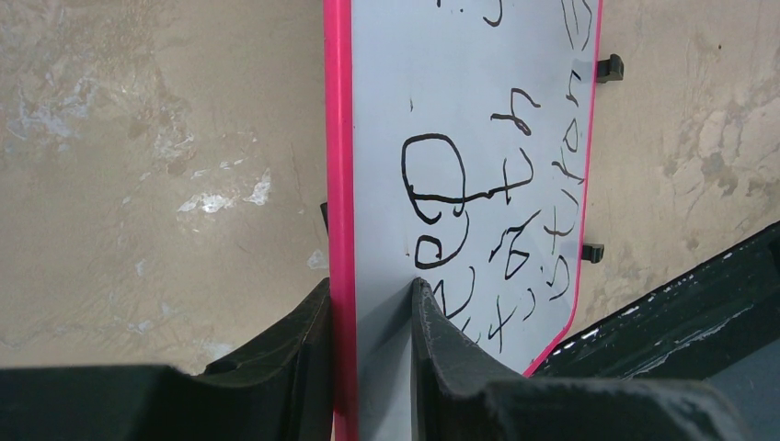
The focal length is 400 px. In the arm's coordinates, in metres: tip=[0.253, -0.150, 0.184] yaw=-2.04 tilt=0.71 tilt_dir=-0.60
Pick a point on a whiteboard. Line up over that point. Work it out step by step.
Whiteboard: pixel (472, 69)
Going straight down, the gripper lands at: (374, 288)
Offset right in the picture: about 0.041 m
Offset up in the picture: about 0.085 m
Picture right, in the arm's axes = (cos(yaw), sin(yaw)) = (cos(-2.04), sin(-2.04)) = (-0.452, -0.892)
Picture up, in the arm's axes = (-sin(yaw), cos(yaw)) = (0.892, -0.452)
Move = offset right * picture right + offset up * picture up = 0.041 * (-0.452, -0.892) + 0.085 * (0.892, -0.452) = (0.057, -0.075) m
New position = tip + move = (0.253, -0.150) + (0.057, -0.075) = (0.310, -0.225) m
Length of the move = sqrt(0.057^2 + (-0.075)^2) = 0.094 m
Lined up before the move (within 0.02 m)? 0.094 >= 0.02, so no
